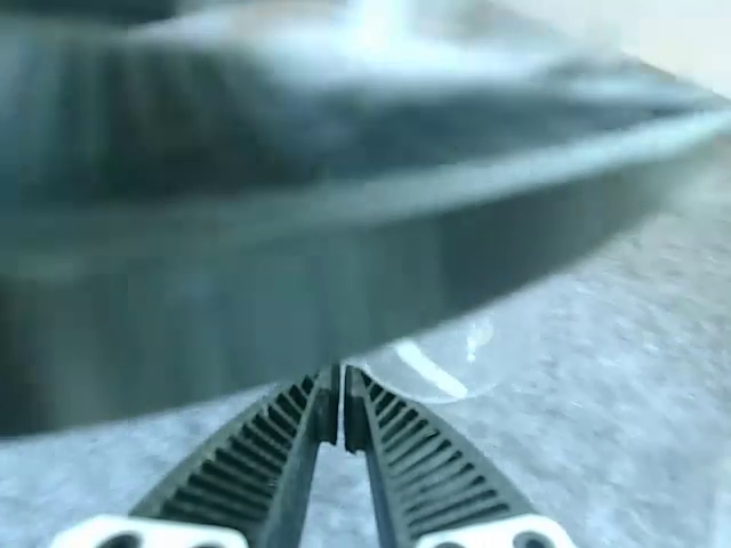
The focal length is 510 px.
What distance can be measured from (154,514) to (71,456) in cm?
14.6

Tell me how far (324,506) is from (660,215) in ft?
0.839

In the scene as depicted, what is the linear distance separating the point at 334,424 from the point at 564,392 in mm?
147

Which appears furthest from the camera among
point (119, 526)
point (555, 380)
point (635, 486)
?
point (555, 380)

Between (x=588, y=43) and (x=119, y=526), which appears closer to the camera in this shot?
(x=119, y=526)

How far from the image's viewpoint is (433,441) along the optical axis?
0.096 metres

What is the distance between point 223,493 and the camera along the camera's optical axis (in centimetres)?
8.3

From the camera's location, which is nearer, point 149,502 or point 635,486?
point 149,502

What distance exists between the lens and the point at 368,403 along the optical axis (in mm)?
107

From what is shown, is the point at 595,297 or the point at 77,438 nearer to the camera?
the point at 77,438

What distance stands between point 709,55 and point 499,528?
1.373 ft

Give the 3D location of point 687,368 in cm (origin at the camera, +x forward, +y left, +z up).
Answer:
(24.4, -14.5, -4.4)

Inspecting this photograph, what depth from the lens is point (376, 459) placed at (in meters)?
0.093

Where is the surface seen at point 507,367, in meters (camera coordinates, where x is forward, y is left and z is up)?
(0.235, -0.059, -0.042)

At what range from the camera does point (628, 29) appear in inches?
15.58

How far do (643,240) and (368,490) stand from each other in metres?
0.212

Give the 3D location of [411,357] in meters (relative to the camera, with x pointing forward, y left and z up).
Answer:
(0.233, -0.015, -0.038)

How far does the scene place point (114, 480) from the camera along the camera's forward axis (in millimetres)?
189

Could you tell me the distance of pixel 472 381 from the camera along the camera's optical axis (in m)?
0.229

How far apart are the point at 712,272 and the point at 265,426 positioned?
27.9cm

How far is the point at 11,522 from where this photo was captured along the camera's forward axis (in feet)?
0.576

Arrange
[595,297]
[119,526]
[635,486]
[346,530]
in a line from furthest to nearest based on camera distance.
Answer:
[595,297] > [635,486] > [346,530] > [119,526]

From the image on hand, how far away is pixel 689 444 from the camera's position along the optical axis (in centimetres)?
21.9
